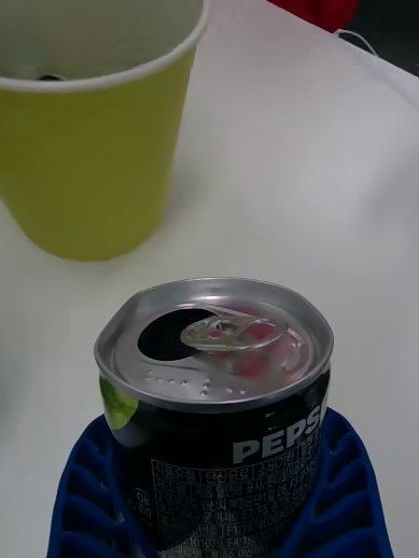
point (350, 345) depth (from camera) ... 42.2 centimetres.
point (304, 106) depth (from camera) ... 58.3 centimetres.
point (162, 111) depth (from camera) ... 29.7 centimetres.
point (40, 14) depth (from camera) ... 36.6 centimetres.
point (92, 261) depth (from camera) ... 43.2 centimetres.
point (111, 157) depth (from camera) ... 30.3 centimetres.
